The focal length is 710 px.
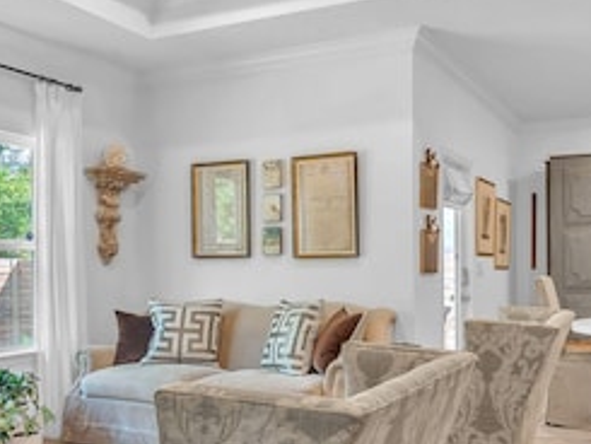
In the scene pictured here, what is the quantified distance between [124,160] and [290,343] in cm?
196

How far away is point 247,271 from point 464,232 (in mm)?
1959

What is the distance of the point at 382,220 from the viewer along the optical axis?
4.73 m

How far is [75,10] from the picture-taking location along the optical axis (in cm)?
437

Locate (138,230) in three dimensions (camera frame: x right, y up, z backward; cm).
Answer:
(-120, -8, -568)

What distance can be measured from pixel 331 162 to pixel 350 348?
3.05 meters

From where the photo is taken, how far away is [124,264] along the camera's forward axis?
5521mm

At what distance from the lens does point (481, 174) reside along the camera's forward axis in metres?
6.25

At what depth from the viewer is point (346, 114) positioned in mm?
4891

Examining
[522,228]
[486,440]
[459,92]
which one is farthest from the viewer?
[522,228]

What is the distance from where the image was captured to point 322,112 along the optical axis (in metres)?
5.00

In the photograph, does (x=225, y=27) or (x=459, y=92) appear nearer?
(x=225, y=27)

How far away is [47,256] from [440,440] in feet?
13.1

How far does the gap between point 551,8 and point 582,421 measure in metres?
2.72

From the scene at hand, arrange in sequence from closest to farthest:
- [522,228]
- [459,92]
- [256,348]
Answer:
[256,348]
[459,92]
[522,228]

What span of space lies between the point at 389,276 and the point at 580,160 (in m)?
3.42

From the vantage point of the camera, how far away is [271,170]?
5166 mm

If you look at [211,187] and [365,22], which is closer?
[365,22]

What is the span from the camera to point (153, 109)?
19.0ft

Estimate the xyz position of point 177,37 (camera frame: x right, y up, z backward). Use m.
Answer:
(-0.75, 1.20, -4.85)

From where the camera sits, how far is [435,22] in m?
4.55

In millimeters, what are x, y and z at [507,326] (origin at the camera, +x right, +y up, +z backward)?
(687, -339, -2219)
